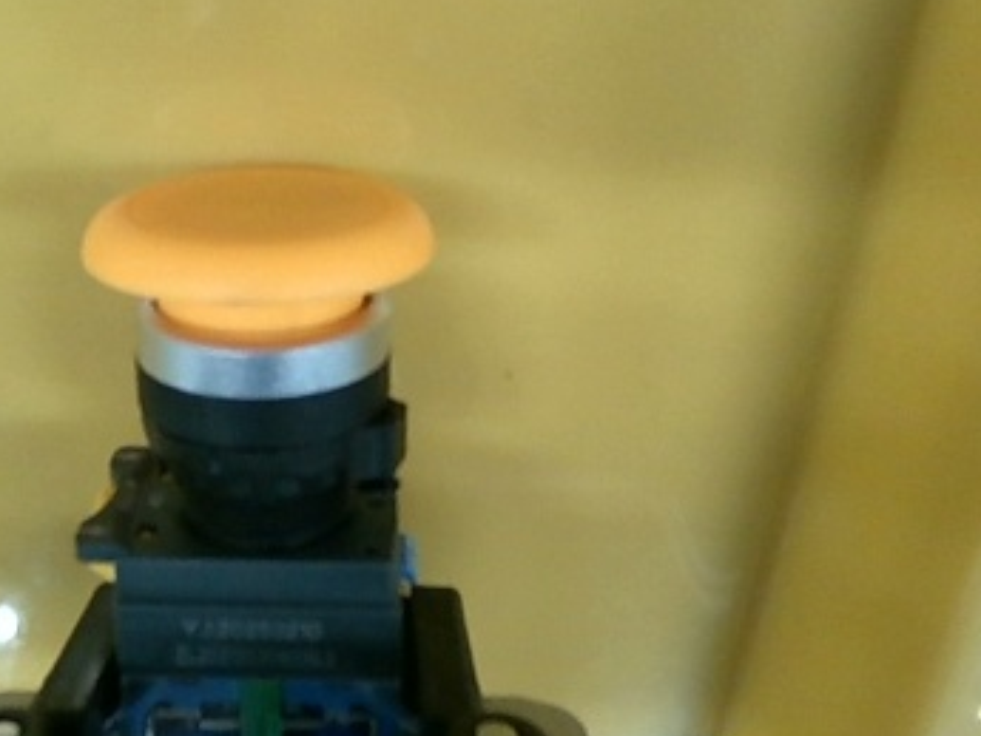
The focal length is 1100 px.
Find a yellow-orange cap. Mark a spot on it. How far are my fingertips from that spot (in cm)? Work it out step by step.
Where the fingertips would meet: at (284, 655), depth ~ 16.4 cm
Yellow-orange cap: at (245, 251), depth ~ 11.7 cm
Ahead = object depth - fingertip depth = 11.7 - 16.4 = -4.7 cm
Right of the fingertips ~ -0.1 cm
Down from the fingertips ~ -6.0 cm
Distance = sqrt(ahead**2 + right**2 + down**2) = sqrt((-4.7)**2 + (-0.1)**2 + (-6.0)**2) = 7.6 cm
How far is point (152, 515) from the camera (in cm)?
13.0
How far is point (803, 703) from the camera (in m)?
0.162
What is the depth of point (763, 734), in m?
0.170
